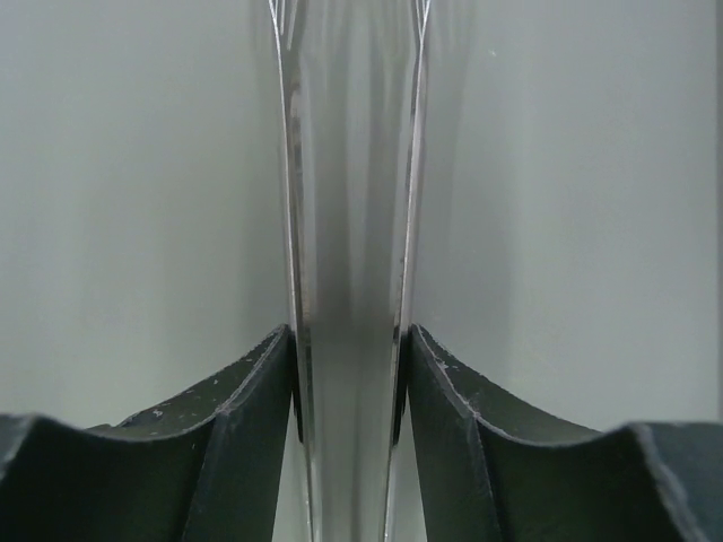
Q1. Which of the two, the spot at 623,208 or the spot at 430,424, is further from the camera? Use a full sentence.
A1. Of the spot at 623,208 and the spot at 430,424, the one farther from the camera is the spot at 623,208.

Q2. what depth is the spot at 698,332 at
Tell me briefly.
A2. The spot at 698,332 sits 15.7 cm from the camera.

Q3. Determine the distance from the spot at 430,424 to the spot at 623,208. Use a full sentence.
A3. A string stretched from the spot at 430,424 to the spot at 623,208 would measure 11.1 cm.

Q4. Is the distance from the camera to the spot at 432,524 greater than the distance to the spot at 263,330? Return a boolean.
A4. false

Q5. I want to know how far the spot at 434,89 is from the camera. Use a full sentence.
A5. The distance between the camera and the spot at 434,89 comes out to 15.3 cm.

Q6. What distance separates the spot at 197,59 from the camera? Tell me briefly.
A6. The camera depth at the spot at 197,59 is 15.0 cm.

